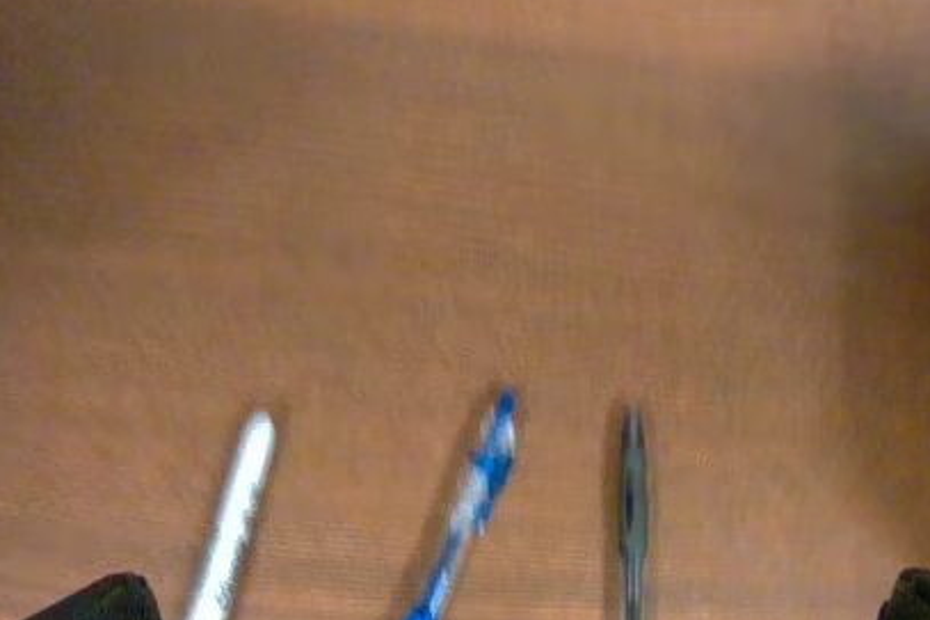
Horizontally speaking, is the blue pen near column 487, row 477 between the white marker near column 206, row 618 and the left edge of the image?
=> no
If you pan a magnifier downward starting at the photo's top edge, which of the blue pen near column 487, row 477 or the white marker near column 206, row 618 does it pass over first?
=> the blue pen
Hauling the blue pen near column 487, row 477 over to the white marker near column 206, row 618, which side of the blue pen near column 487, row 477 is the trailing side, left or right?
=> right
